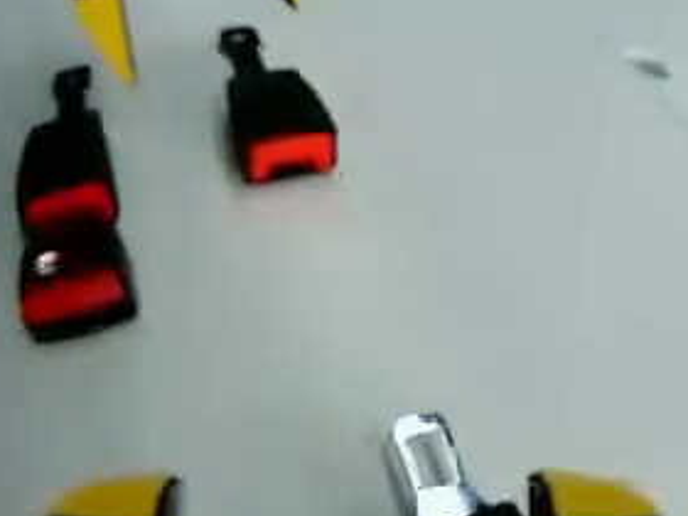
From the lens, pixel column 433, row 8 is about 16.1 inches away.
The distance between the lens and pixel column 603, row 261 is 10.2 inches.
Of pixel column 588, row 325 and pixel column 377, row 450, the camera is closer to pixel column 377, row 450.
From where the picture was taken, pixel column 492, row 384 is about 8.4 inches away.
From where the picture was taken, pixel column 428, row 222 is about 10.3 inches away.
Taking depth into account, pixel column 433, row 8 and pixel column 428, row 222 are 9.7 inches apart.
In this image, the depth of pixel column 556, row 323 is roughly 9.2 inches.
